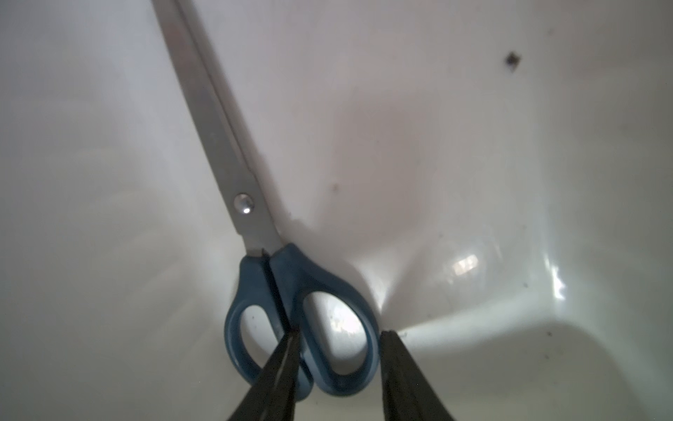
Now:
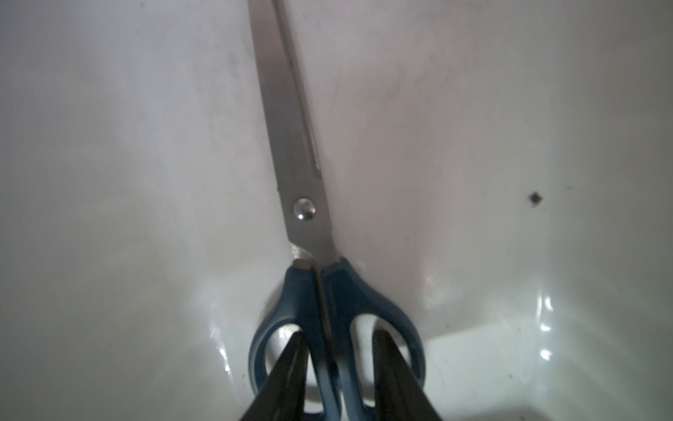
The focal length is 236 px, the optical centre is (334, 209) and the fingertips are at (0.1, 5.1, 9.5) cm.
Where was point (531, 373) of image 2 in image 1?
[549, 281]
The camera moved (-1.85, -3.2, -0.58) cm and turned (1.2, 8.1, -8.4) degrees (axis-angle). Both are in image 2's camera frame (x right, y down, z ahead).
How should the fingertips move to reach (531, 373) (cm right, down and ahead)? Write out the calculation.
Same point in image 1: (549, 281)
Lens distortion: small, but non-square pixels can throw off triangulation
Estimated depth ≈ 9.9 cm
Right of the camera ≈ 8.3 cm
Down from the camera ≈ 6.5 cm
From the fingertips = (right, down, depth) - fingertips = (8.3, 6.5, 9.9) - (0.1, 5.1, 9.5) = (8.2, 1.4, 0.4) cm
Would closing now pinch that exact spot? no
